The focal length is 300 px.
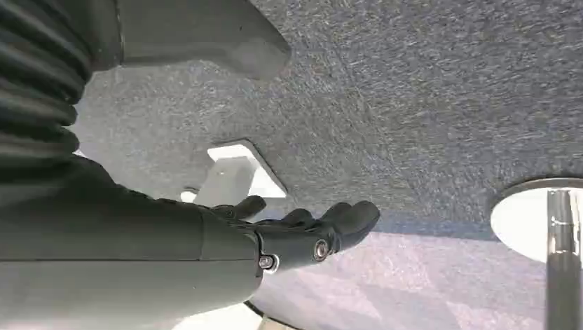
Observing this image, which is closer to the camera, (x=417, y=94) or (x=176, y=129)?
(x=417, y=94)

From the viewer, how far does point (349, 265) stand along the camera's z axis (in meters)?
1.502

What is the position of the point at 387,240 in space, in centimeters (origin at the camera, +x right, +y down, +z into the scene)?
(38.0, 29.9, 118.9)

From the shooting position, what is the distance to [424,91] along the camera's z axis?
0.690 m

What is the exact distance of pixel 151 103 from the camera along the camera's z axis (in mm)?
1309

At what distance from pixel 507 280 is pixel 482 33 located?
2.911ft

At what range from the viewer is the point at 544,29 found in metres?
0.512

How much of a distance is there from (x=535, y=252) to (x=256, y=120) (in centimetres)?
90.6

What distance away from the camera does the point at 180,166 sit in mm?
1617

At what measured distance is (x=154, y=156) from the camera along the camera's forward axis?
5.539 ft

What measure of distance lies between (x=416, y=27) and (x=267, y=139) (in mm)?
626

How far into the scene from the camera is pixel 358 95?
0.782 m

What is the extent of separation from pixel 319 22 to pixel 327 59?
0.300ft

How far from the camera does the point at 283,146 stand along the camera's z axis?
3.545 ft

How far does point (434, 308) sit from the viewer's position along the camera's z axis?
1.437m

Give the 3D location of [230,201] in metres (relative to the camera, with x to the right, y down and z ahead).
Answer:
(-0.224, 0.133, 1.110)

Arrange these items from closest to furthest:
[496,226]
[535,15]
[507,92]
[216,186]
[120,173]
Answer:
1. [535,15]
2. [507,92]
3. [496,226]
4. [216,186]
5. [120,173]

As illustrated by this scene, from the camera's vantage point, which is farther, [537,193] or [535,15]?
[537,193]

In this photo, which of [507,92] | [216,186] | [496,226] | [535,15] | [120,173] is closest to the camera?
[535,15]

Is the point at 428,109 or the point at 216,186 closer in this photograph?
the point at 428,109

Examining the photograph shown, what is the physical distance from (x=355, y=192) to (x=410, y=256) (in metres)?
0.384

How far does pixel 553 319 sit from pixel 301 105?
0.757 meters

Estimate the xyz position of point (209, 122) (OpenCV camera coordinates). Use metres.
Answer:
(-0.326, -0.166, 1.203)
